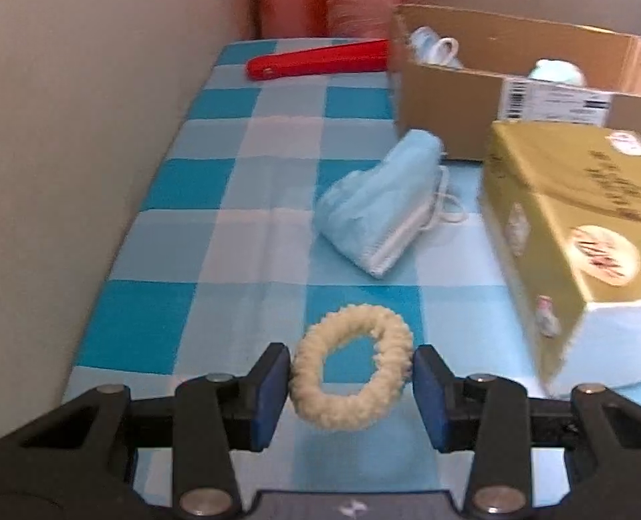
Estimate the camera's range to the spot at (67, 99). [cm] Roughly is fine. The estimated depth of the spot at (67, 99) from the camera is 20 cm.
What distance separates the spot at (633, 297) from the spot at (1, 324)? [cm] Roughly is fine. The Euclidean distance from the spot at (633, 297) to the spot at (1, 324) measures 23 cm.
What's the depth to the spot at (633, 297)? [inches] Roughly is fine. The spot at (633, 297) lies at roughly 6 in from the camera.
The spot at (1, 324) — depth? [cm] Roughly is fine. The camera sees the spot at (1, 324) at a depth of 16 cm.
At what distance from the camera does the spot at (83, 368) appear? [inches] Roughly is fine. In this image, the depth of the spot at (83, 368) is roughly 8 in.
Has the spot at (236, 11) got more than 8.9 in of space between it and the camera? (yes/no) Yes.
